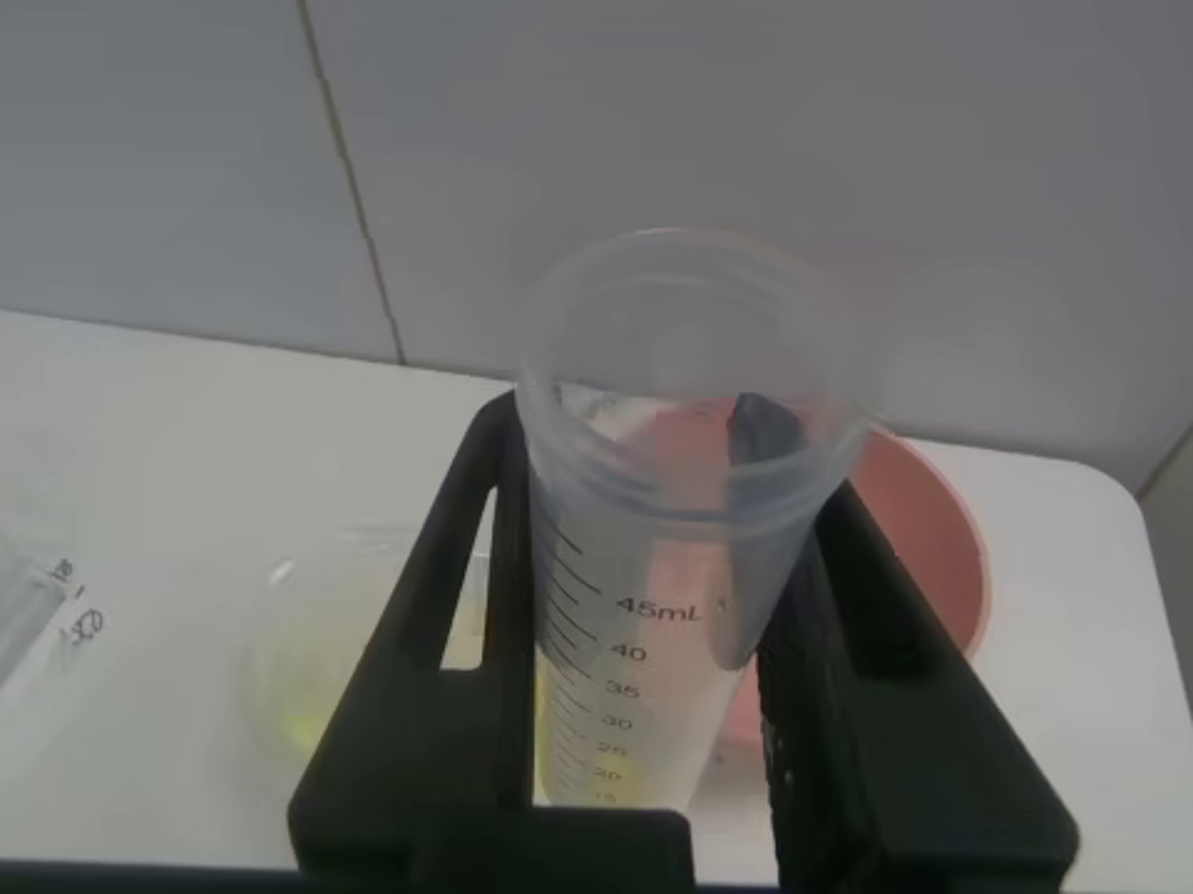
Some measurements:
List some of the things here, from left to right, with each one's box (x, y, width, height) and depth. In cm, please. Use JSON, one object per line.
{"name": "clear plastic container", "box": [244, 526, 246, 261], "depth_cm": 35.6}
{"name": "pink bowl", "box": [721, 432, 268, 315], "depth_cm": 30.9}

